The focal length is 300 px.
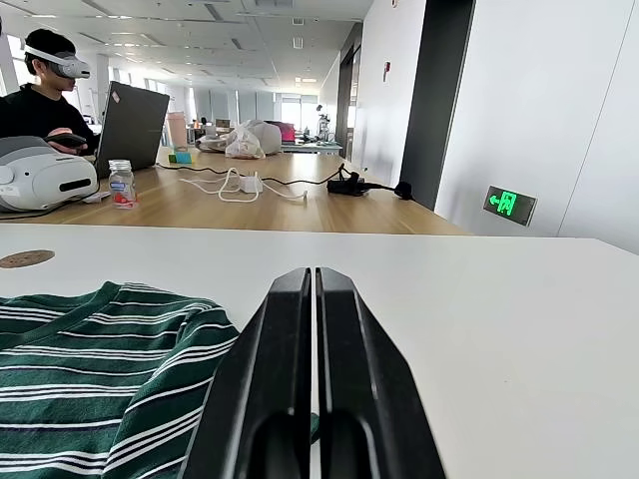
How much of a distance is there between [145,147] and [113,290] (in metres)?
0.845

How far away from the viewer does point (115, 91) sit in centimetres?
69.5

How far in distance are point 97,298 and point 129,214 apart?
0.306 m

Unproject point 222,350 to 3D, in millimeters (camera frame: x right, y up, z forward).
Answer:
(-65, -63, 203)

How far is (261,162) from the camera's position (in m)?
1.303

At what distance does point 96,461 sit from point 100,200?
569 millimetres

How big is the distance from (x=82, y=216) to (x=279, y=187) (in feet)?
1.437

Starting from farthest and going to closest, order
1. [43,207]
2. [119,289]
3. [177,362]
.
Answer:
[43,207] → [119,289] → [177,362]

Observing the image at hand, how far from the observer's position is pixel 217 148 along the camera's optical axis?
5.338 feet

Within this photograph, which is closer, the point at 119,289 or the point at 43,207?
the point at 119,289

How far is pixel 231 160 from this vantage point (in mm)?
1344

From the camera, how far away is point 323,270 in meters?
0.089

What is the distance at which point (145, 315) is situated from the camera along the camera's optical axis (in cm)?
23.9

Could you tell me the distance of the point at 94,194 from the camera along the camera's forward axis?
0.567m

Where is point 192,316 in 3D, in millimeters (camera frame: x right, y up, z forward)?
(-92, -44, 221)

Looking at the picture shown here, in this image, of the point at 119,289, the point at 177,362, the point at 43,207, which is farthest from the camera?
the point at 43,207

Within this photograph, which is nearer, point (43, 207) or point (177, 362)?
point (177, 362)

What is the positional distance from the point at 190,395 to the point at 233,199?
1.754 ft

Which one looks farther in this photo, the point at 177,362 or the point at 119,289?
the point at 119,289

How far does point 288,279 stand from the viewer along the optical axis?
8.5 centimetres

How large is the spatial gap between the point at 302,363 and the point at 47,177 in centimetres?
59.4

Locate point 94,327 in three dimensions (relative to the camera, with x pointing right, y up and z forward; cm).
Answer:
(-16.6, -5.3, 22.5)

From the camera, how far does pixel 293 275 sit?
3.45 inches
